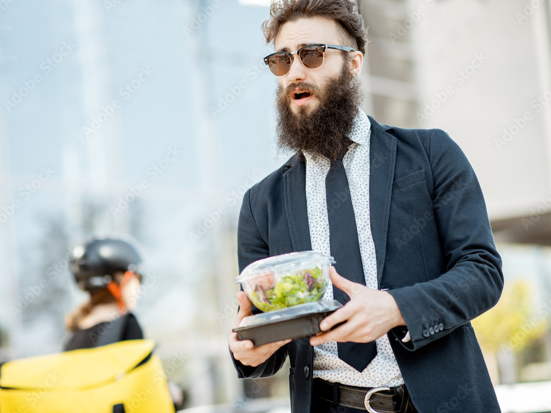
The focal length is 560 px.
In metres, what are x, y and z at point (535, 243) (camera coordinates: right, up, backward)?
(8.00, -1.12, -17.20)

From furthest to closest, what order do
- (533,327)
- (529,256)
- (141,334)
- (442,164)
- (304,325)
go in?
(529,256), (533,327), (141,334), (442,164), (304,325)

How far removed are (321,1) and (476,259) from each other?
1143 millimetres

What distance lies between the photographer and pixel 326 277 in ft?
5.52

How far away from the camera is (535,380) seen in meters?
16.7

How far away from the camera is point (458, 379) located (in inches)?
66.9

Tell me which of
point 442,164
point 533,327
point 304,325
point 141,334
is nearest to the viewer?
point 304,325

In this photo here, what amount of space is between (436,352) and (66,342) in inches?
104

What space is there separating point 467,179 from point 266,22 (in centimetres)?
120

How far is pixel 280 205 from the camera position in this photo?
6.98ft

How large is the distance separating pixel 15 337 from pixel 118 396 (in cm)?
579

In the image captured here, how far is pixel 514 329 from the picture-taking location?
13.2 meters

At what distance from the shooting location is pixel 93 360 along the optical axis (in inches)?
124

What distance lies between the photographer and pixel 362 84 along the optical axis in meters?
2.46

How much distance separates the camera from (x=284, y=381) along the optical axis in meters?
11.2

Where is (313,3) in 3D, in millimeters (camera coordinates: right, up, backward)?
(148, 784, -2167)

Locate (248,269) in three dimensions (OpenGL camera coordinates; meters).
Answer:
(-0.08, -0.19, -1.72)

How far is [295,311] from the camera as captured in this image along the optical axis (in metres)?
1.54

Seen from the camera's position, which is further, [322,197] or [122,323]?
[122,323]

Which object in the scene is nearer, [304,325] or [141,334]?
[304,325]

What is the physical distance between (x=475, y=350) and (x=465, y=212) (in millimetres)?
442

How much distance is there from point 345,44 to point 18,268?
7.30 m
